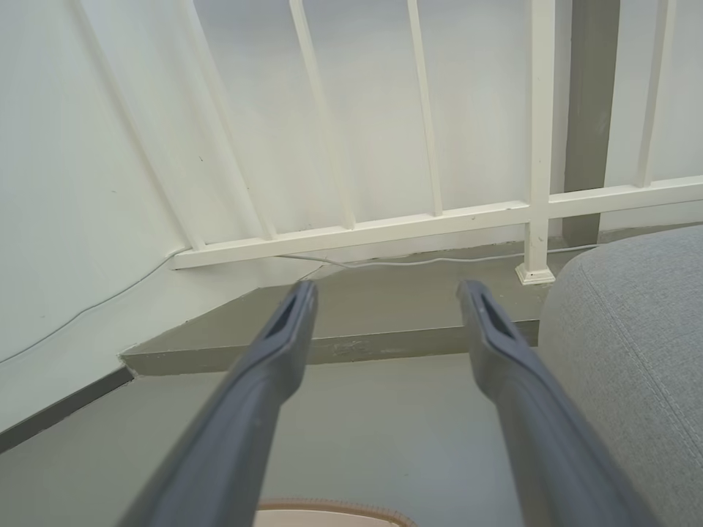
1. camera to point (183,277) distance pls
About 0.933 meters from the camera.
2. From the viewpoint of this shot, is point (553,210) under 1.3 meters away? Yes or no?
Yes
3. What's the camera's distance to point (439,414)?
I'd estimate 0.623 meters.
4. In this picture, how far from the camera is point (486,367)?
It's 0.083 meters away.
